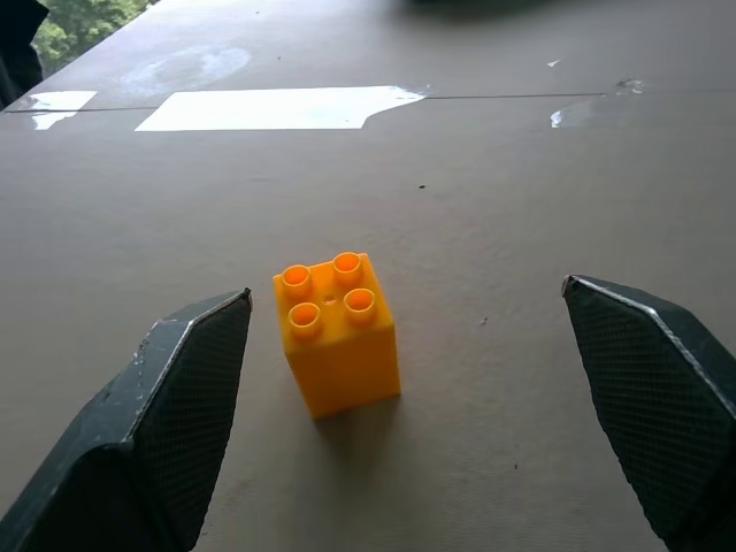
viewer distance to the yellow cube at (337, 332) (cm): 12.5
pixel (407, 450) farther than pixel (708, 519) by (cm): 7.3
pixel (353, 299) to the yellow cube at (337, 332) straight line (cm): 1.0
point-to-point distance pixel (407, 450)–pixel (330, 199) (cm): 14.3
depth to pixel (561, 533) (cm): 11.2
pixel (327, 93) to pixel (561, 533) straight line (cm): 31.8
